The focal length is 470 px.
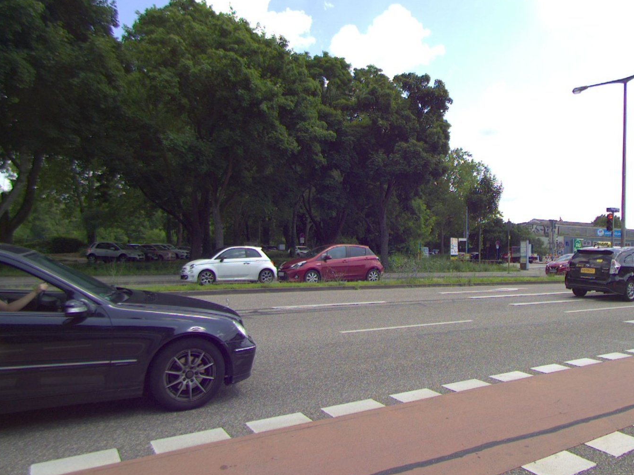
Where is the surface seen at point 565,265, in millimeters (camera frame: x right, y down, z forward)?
(7502, 817, 13406)

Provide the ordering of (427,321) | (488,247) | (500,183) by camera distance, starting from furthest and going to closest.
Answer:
(488,247) > (500,183) > (427,321)

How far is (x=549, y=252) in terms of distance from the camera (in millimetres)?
62611

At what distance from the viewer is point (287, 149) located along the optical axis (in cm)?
2267

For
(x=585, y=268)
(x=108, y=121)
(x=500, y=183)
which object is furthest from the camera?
(x=500, y=183)

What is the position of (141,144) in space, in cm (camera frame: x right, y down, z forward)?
(-929, -478, 2629)

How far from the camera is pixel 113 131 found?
23.3 m

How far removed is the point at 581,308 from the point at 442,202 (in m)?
62.4

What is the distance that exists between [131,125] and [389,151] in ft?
49.8

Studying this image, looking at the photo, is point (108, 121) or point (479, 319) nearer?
point (479, 319)

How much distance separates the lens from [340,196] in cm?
2714

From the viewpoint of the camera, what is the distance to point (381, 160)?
2641 centimetres

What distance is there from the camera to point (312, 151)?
25.5 meters

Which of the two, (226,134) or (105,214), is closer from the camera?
(226,134)

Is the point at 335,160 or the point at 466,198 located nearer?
the point at 335,160

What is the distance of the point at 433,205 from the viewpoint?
223 feet

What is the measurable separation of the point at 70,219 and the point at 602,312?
55.2m

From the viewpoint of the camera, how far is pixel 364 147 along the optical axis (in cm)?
2928

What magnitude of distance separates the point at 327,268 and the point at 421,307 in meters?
6.55

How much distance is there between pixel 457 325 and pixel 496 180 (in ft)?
89.0

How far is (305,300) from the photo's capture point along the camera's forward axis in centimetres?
1117

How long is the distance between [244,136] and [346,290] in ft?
38.9

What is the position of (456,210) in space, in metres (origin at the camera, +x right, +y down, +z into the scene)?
(20.96, -3.93, 68.15)
